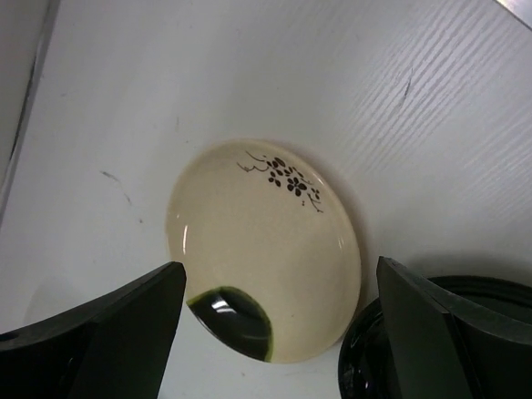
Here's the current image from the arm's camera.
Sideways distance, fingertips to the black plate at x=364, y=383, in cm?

right 4.9

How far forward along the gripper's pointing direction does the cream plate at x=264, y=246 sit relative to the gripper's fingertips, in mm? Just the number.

64

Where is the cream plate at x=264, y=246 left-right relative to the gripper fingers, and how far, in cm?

left 1.4

